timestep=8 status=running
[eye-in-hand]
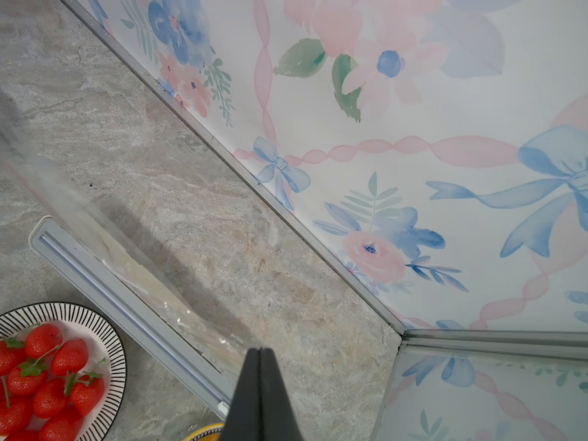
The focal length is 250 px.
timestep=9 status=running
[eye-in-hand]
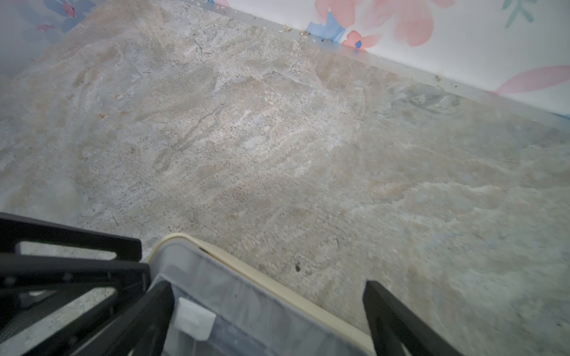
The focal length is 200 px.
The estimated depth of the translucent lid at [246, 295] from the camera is 103 millimetres.
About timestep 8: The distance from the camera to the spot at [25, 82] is 394 millimetres.
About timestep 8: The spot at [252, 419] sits 61 millimetres from the camera.
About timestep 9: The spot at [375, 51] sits 258 millimetres from the camera.
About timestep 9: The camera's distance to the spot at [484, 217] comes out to 179 millimetres.
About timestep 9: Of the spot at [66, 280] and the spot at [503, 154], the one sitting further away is the spot at [503, 154].
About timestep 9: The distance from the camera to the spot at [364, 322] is 150 millimetres.
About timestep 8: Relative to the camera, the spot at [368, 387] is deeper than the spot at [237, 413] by 485 millimetres.
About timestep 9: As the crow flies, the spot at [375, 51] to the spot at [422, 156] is 146 millimetres.
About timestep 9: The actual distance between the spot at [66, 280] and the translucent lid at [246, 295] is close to 75 millimetres.
